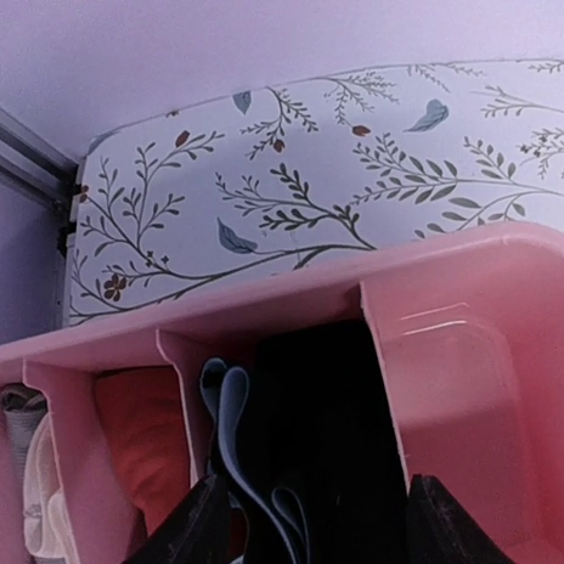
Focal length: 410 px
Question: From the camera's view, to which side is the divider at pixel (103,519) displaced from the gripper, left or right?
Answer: left

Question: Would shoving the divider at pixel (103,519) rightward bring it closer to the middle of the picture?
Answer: yes

